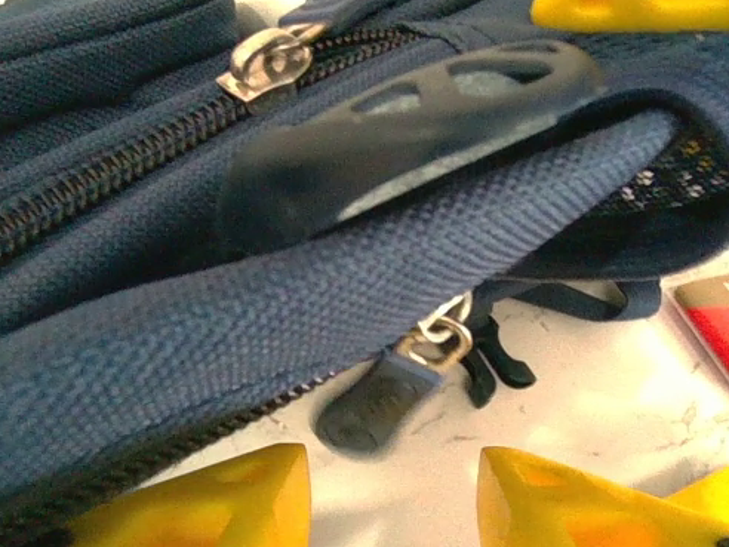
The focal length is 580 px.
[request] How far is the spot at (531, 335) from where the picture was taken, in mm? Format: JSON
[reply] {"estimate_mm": 250}
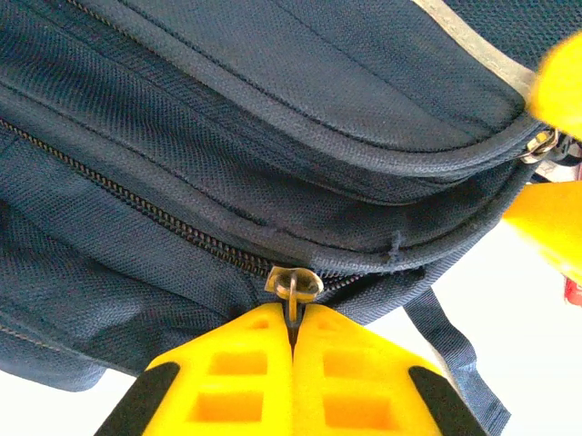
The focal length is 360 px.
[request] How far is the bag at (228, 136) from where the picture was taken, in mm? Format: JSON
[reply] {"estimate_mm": 86}
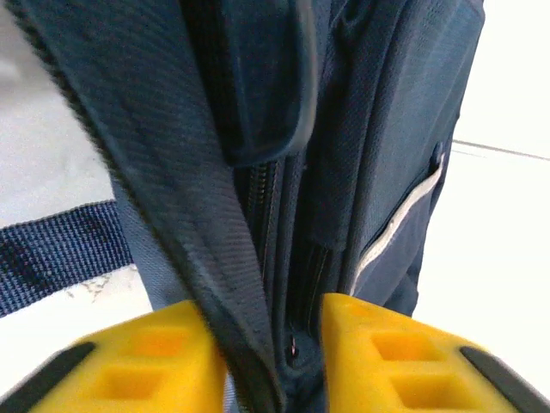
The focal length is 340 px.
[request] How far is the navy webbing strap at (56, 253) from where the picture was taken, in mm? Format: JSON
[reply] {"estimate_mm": 109}
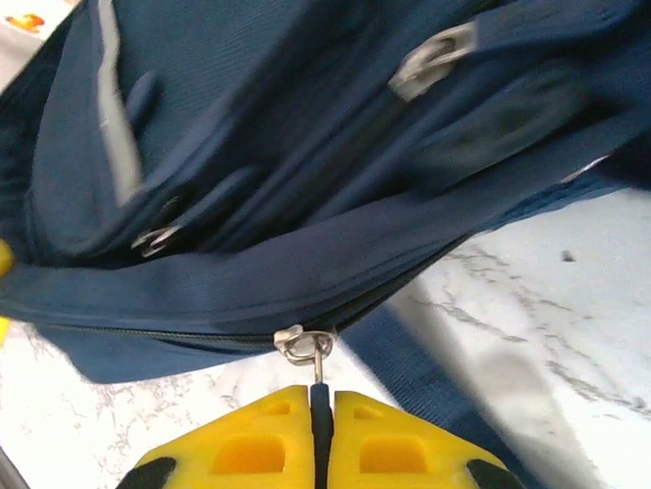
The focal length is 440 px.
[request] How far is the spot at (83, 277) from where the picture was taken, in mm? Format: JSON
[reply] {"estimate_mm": 135}
